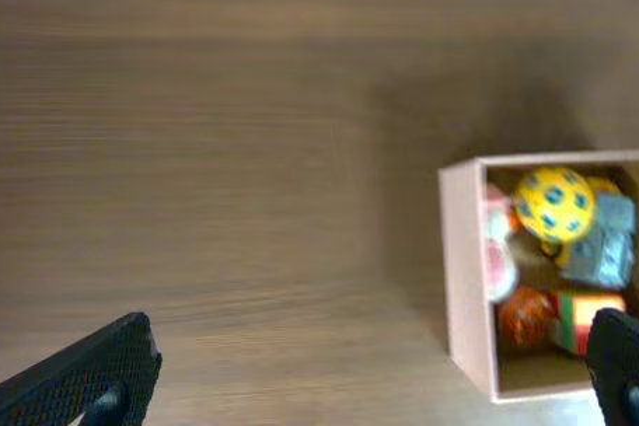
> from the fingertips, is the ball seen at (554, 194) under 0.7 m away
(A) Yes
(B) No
A
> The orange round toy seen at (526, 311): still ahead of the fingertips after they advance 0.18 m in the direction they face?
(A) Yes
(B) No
A
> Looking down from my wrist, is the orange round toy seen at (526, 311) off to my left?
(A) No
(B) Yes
A
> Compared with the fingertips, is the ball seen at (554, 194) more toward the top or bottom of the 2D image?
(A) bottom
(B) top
B
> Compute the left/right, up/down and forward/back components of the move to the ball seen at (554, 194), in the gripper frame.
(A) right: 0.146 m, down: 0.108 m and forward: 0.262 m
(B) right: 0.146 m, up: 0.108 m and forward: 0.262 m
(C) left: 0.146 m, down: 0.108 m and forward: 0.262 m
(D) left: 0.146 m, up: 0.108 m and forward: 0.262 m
A
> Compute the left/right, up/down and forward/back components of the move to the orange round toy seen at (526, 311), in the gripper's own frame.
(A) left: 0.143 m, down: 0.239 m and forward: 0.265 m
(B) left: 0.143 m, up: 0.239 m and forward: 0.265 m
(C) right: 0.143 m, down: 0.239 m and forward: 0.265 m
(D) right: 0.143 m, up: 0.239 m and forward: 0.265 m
C
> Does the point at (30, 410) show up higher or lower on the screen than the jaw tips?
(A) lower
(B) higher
A
